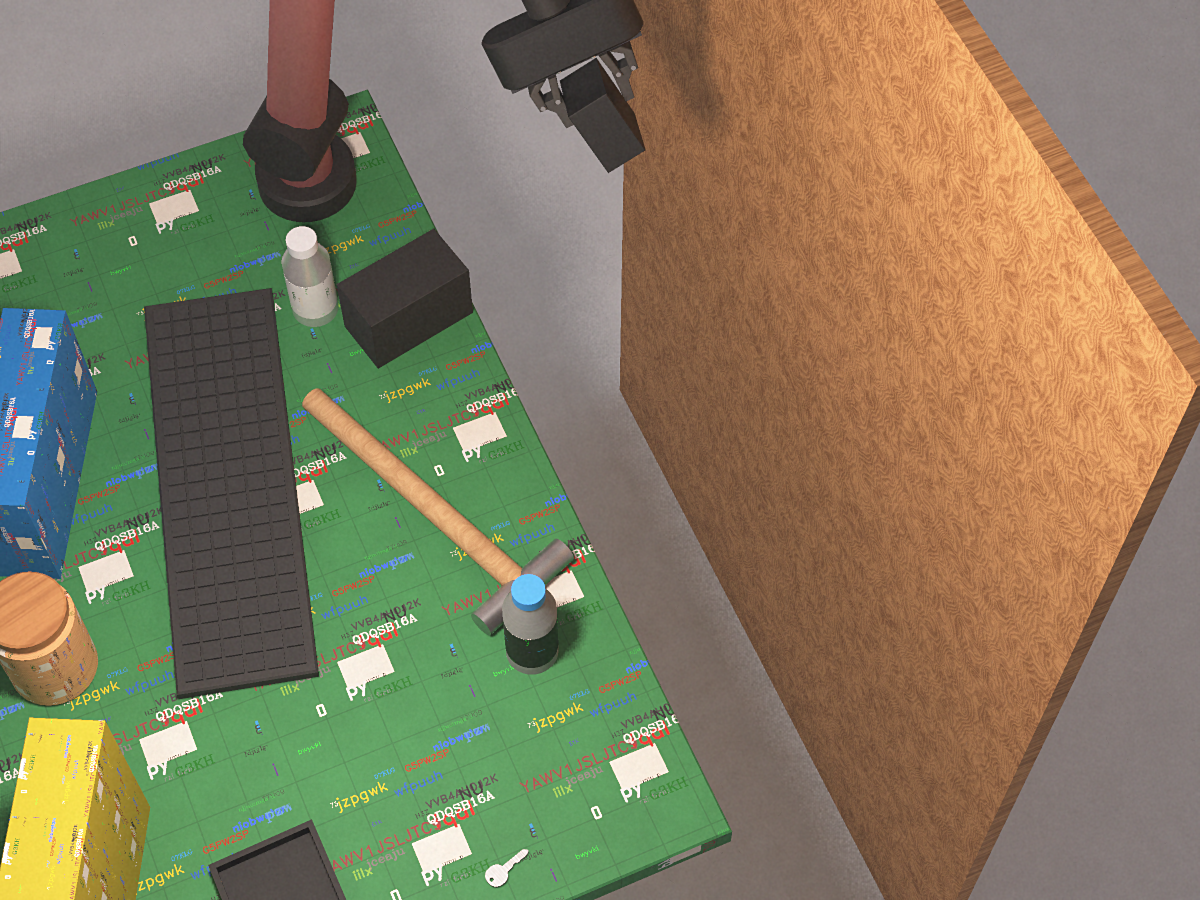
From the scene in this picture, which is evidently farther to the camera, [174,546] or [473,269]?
[473,269]

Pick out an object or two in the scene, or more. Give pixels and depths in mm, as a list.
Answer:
- bottle (530,626): 1871 mm
- hammer (439,511): 2011 mm

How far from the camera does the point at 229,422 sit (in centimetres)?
206.9

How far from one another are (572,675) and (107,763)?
0.44m

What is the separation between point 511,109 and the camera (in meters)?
3.37

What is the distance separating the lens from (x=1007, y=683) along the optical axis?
79.00 inches

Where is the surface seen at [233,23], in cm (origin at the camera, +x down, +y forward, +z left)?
(-69.9, 345.6, 60.1)

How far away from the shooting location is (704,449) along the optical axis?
2764 mm

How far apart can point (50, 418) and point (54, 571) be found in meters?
0.15

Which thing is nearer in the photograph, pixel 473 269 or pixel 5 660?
pixel 5 660

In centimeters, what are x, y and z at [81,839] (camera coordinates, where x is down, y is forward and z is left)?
(30.8, 166.4, 40.9)

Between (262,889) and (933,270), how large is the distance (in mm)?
795

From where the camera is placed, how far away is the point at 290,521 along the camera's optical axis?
201.8 centimetres

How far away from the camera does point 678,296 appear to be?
2.62 meters

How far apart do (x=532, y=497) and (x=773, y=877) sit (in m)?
0.90

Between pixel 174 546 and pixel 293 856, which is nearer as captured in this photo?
pixel 293 856

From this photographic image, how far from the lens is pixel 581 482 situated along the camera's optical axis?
302.7 cm

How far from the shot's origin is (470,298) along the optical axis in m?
2.13
